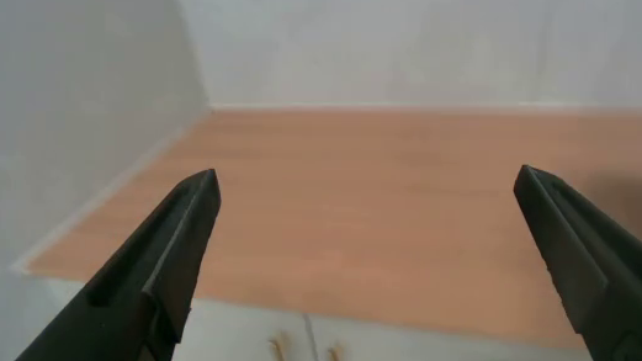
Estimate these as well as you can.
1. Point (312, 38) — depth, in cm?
approx. 89.4 centimetres
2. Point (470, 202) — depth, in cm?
approx. 60.0 centimetres
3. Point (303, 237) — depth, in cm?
approx. 57.8 centimetres
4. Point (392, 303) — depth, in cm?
approx. 45.5 centimetres
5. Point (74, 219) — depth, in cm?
approx. 69.6 centimetres
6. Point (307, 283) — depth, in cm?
approx. 49.8 centimetres
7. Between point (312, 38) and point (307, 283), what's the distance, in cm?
approx. 59.7 centimetres
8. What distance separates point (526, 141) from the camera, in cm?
approx. 74.1 centimetres
